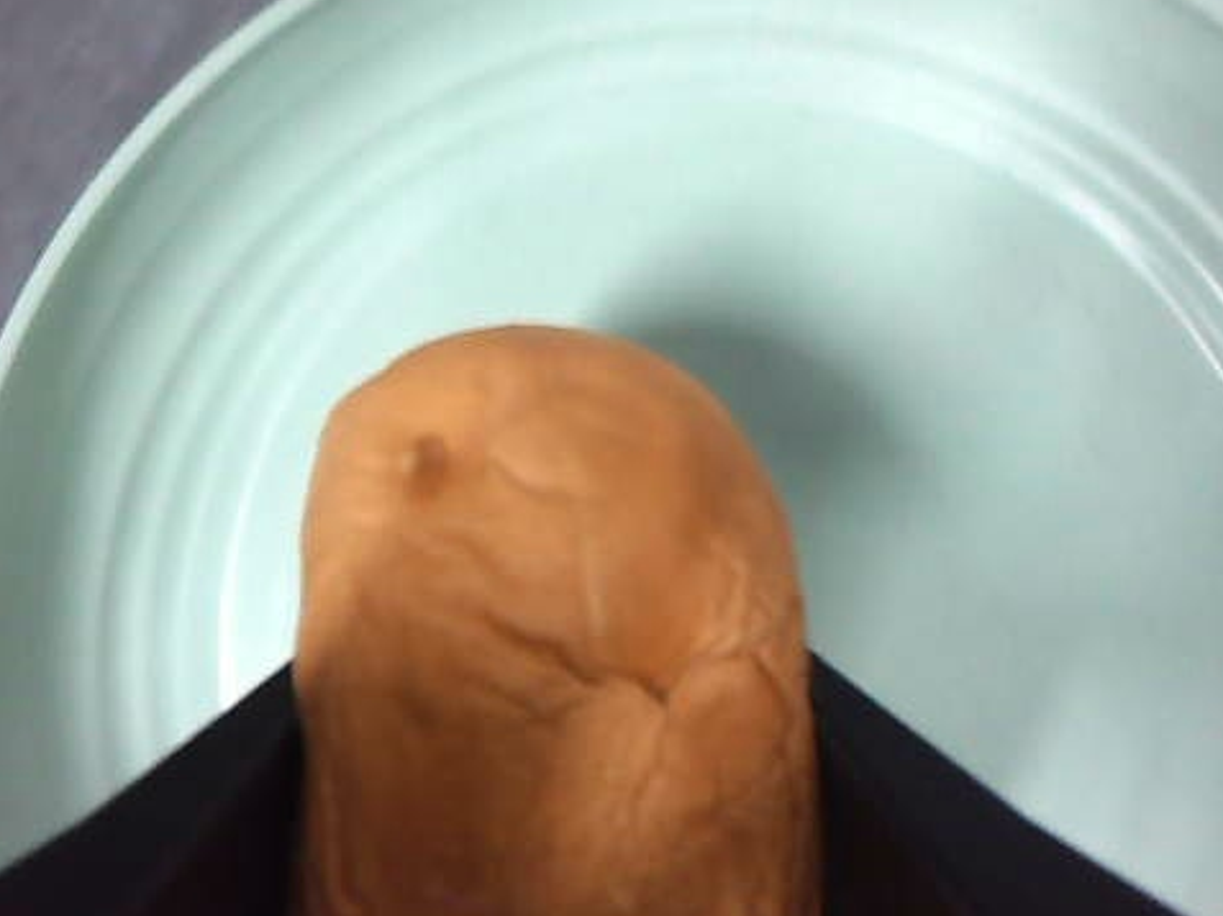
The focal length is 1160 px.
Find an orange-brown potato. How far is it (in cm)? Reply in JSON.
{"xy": [557, 706], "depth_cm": 9.0}
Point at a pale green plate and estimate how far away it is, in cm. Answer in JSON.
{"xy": [898, 147], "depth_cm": 16.1}
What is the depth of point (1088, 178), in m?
0.153
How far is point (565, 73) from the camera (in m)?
0.167
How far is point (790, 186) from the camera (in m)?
0.163
